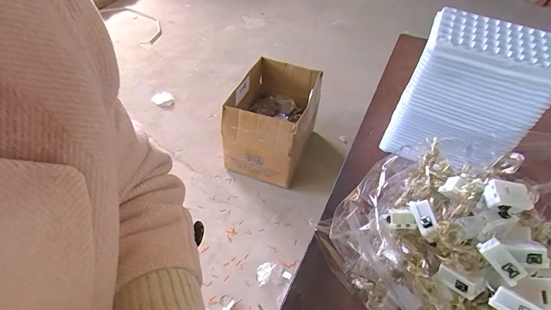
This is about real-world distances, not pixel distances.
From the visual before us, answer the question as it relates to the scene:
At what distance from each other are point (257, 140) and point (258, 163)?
0.110 metres

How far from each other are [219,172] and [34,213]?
1.174m

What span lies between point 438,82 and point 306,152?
108.7 cm

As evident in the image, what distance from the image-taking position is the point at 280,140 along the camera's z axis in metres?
1.151

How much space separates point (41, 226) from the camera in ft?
0.634

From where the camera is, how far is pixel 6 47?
0.607 feet

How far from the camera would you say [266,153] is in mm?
1209

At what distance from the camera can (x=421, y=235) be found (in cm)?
24.7

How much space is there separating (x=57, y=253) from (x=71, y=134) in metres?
0.071

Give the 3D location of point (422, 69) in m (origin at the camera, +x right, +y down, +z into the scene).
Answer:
(0.160, -0.093, 0.368)

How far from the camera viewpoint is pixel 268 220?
1207 millimetres

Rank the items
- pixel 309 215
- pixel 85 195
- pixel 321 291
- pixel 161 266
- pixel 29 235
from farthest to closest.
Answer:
pixel 309 215
pixel 321 291
pixel 161 266
pixel 85 195
pixel 29 235

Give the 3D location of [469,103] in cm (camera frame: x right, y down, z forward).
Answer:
(20.9, -5.5, 36.5)

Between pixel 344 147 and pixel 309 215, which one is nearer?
pixel 309 215

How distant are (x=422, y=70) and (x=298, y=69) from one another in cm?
102.4

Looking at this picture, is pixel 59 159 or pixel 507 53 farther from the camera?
pixel 507 53

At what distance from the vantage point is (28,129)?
0.195 metres

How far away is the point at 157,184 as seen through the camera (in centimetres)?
34.0

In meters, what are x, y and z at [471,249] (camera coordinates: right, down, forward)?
(0.133, 0.064, 0.228)

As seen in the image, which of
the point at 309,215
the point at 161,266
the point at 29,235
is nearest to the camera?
the point at 29,235

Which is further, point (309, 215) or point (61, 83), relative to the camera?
point (309, 215)

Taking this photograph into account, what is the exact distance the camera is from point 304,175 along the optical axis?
1401 millimetres

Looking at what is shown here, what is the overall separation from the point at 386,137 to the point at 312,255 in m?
0.193
